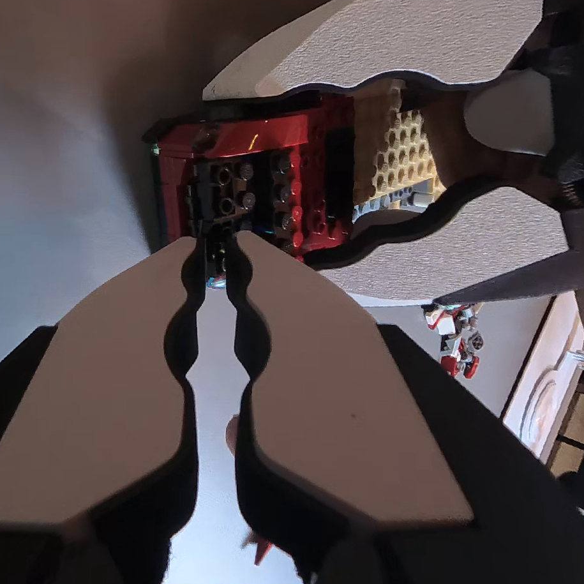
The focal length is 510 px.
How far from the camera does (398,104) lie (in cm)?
20.9

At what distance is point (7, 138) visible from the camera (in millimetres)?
120

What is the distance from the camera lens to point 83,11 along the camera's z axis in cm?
12.8

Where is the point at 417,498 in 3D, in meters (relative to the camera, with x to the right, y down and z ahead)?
(0.015, 0.026, 0.070)

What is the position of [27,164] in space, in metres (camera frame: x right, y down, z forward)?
(-0.071, -0.034, 0.126)

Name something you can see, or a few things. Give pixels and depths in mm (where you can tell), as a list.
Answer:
- small black brick (220, 202): 137 mm
- white board (548, 387): 543 mm
- model (309, 188)

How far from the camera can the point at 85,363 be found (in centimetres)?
8.3

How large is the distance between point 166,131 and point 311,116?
4.8 centimetres

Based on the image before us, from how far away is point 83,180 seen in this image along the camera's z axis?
139mm

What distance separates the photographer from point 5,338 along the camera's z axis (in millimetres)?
133

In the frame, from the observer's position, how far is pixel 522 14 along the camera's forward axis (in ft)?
0.462

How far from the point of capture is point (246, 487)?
0.244 feet
